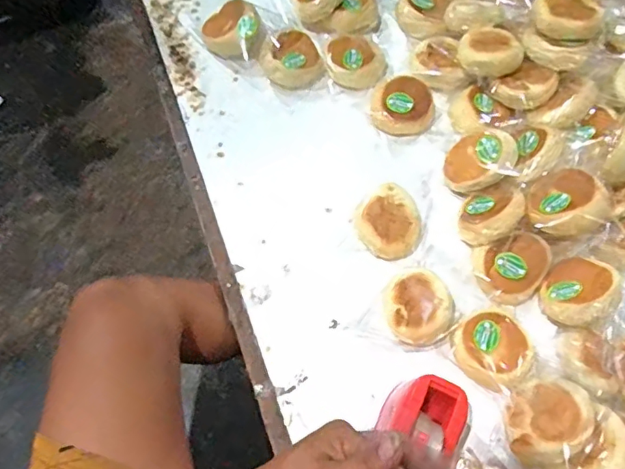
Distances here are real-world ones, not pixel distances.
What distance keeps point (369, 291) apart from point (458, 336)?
123 millimetres

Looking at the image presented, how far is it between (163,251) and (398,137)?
529mm

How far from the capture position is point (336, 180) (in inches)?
29.35

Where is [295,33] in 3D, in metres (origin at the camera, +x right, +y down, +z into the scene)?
(-0.026, -0.314, 0.804)

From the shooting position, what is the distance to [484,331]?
2.017ft

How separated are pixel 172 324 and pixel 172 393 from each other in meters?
0.070

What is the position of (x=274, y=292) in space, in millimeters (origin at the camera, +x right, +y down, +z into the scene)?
(-49, 75, 662)

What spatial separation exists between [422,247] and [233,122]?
13.21 inches

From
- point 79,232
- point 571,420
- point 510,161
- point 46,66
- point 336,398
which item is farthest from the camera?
point 46,66

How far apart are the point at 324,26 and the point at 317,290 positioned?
43.3cm

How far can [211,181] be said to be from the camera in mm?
718

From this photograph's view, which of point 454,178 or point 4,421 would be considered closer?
point 454,178

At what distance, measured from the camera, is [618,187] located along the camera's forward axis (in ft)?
2.232

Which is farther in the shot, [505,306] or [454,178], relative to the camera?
[454,178]

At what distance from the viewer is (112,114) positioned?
3.667 ft

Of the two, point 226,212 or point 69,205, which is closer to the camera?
point 226,212

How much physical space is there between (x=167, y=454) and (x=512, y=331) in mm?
404

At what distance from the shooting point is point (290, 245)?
69.5cm

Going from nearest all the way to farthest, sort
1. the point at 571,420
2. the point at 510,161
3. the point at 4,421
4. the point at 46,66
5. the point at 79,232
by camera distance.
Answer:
the point at 571,420, the point at 510,161, the point at 4,421, the point at 79,232, the point at 46,66

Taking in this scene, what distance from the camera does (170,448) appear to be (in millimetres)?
495

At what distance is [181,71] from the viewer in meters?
0.797

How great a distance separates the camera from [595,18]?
0.738m

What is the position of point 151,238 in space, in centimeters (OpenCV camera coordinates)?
(-32.0, 0.7, 102.5)
